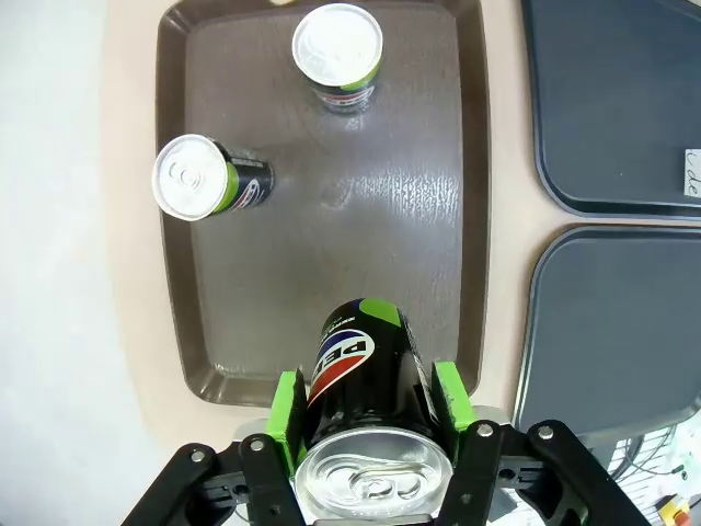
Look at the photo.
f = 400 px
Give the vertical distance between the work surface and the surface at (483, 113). 1.7 centimetres
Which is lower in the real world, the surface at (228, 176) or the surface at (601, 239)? The surface at (601, 239)
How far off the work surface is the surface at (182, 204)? 12.1 centimetres
